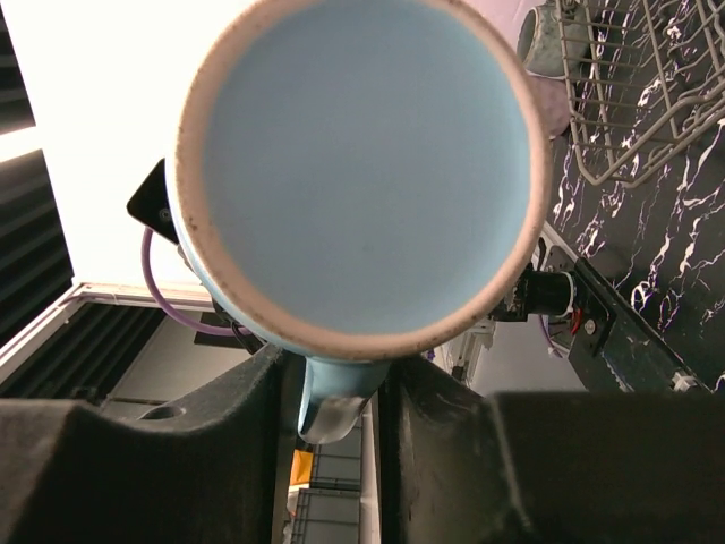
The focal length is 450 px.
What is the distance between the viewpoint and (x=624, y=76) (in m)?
0.544

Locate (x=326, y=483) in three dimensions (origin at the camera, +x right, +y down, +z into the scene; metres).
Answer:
(-0.202, 1.144, 2.452)

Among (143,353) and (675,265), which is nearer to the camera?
(675,265)

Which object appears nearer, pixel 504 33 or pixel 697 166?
pixel 697 166

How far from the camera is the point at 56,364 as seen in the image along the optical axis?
2766 millimetres

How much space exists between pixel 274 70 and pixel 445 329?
1.87 inches

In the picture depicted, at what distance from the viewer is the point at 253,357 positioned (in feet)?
0.336

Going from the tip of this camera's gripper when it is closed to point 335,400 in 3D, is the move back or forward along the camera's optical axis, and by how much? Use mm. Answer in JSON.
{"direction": "back", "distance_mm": 47}

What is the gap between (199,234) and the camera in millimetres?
67

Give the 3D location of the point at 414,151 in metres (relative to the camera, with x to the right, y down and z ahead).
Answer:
(0.008, -0.020, 0.071)

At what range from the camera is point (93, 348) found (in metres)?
3.031

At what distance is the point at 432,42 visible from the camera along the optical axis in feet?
0.224

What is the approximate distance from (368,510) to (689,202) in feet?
7.570

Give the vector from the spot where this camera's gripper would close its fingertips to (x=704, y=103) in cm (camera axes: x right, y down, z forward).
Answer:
(32.2, -17.5, 25.6)

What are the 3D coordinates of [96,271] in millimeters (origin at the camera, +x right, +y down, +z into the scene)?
(-589, -11, 978)

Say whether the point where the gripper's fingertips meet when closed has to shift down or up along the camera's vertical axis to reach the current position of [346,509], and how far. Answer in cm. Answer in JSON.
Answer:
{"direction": "down", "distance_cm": 120.8}

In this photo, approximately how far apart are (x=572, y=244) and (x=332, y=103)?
0.651m

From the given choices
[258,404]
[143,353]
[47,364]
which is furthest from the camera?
[143,353]

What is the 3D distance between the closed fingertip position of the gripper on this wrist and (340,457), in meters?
2.635

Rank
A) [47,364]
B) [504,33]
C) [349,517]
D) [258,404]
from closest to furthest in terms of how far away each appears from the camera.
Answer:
1. [258,404]
2. [504,33]
3. [349,517]
4. [47,364]

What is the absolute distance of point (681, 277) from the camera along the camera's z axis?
0.421 metres

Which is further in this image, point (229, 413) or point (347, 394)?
point (347, 394)

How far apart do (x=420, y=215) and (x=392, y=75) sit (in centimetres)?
2.2

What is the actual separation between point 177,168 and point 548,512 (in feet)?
0.202

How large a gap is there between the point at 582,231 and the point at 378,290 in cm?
62.7

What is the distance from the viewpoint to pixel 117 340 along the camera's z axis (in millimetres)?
3249

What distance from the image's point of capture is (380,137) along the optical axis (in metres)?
0.070
